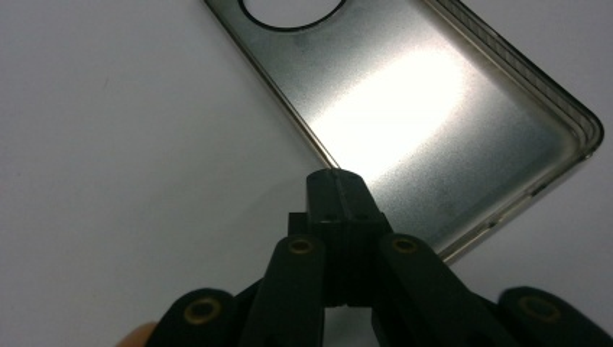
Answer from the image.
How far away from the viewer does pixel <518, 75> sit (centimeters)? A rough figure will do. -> 12 cm
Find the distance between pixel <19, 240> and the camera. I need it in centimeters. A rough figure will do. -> 13 cm
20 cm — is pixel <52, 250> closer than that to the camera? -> yes
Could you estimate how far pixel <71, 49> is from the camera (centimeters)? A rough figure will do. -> 16 cm
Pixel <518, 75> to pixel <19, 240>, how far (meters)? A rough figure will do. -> 0.21 m
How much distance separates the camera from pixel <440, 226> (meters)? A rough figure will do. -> 0.10 m
